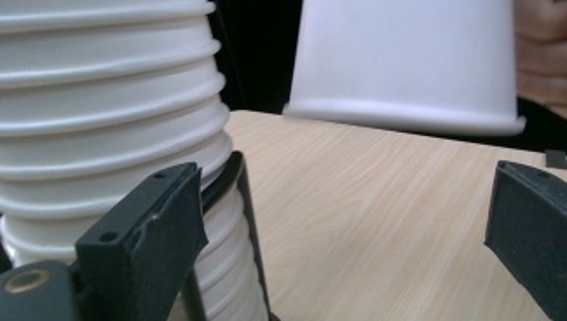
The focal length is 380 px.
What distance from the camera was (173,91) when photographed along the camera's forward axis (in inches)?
4.80

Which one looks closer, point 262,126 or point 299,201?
point 299,201

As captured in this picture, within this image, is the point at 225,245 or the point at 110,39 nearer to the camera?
the point at 110,39

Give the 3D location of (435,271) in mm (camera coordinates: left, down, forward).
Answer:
(-111, 81, 270)

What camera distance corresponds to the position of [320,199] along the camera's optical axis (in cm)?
38.3

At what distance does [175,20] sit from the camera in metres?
0.121

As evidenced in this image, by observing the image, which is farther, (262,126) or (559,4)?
(262,126)

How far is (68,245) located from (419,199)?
12.35 inches

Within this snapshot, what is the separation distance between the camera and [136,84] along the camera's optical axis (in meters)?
0.114

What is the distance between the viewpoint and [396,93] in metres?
0.111

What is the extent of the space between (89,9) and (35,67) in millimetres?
21

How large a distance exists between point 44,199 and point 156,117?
0.132ft

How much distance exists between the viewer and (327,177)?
428mm

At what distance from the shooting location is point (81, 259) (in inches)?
2.66

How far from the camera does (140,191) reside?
0.277 ft

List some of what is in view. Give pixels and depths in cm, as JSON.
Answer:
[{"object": "cup", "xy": [407, 35], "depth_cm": 11.1}]

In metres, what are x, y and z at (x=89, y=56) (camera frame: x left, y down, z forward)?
(0.053, -0.029, 0.107)

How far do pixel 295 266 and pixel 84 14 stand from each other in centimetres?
23.4
